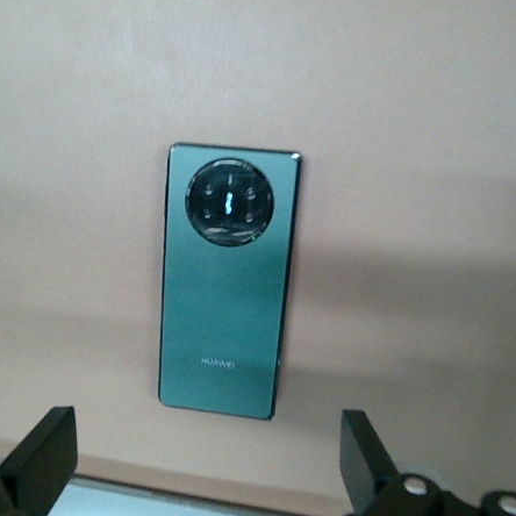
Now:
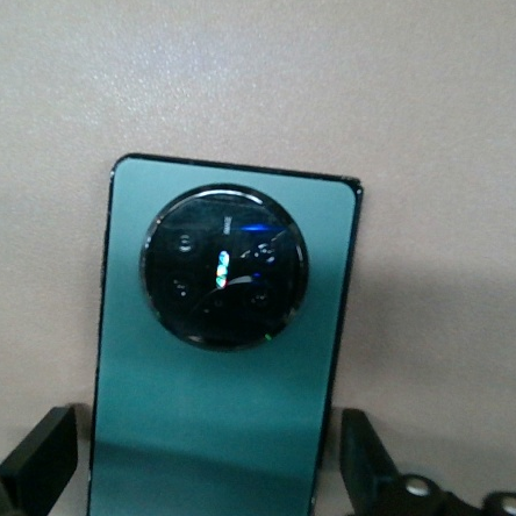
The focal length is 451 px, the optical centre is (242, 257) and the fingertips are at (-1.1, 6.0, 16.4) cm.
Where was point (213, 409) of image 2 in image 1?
[224, 283]
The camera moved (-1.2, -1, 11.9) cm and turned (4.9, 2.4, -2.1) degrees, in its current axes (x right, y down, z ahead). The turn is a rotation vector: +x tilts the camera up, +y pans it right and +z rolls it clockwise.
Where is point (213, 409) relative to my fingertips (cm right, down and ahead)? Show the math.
In image 1: (224, 283)
Lens distortion: small
Corrected for the turn = (224, 283) rotated by (-4.9, -2.4, 2.1) degrees = (203, 321)
Parallax in y = 321 - 409 = -88 px
Pixels from centre = 321 - 257 = 64 px
Depth = (focal length * move down - pixels from centre * move ahead) / parallax = (451 * (-1) - 64 * 11.9) / (-88) = (-451 - 761.6) / (-88) = -1212.6 / (-88) = 13.8 cm
Right of the camera = (x - centre x) * depth / focal length = (213 - 242) * 13.8 / 451 = -0.9 cm
Down from the camera = (y - centre y) * depth / focal length = (409 - 257) * 13.8 / 451 = 4.7 cm
From the fingertips = (right, down, depth) - fingertips = (-0.9, 4.7, 13.8) - (-1.1, 6.0, 16.4) = (0.2, -1.3, -2.6) cm
Would the fingertips close on that exact spot? maybe
